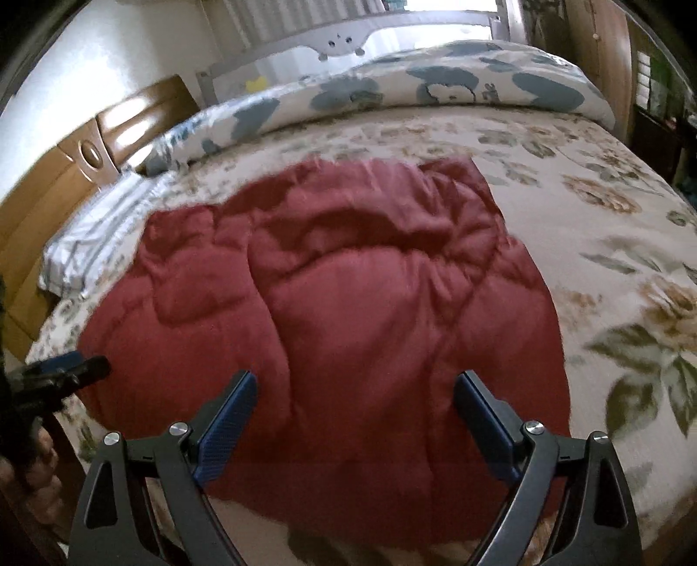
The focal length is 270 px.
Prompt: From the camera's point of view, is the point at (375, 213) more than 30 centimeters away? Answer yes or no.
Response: no

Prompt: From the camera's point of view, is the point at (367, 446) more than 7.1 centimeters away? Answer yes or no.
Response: yes

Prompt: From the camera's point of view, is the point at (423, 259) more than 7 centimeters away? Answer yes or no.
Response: yes

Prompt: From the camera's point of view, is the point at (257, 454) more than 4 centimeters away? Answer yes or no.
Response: yes

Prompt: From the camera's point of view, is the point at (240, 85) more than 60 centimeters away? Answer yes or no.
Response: yes

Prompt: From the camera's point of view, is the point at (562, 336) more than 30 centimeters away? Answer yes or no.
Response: no

